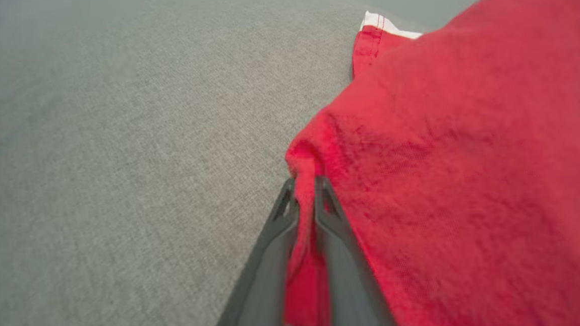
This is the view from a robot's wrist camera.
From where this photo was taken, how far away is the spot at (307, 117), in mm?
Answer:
Approximately 156 mm.
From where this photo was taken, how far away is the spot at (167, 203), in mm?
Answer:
Approximately 122 mm.
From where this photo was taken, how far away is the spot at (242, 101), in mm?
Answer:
Approximately 167 mm.
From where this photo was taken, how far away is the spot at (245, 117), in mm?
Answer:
Approximately 157 mm.
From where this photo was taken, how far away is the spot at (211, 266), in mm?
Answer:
Approximately 103 mm.
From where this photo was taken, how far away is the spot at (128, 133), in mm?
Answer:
Approximately 153 mm.
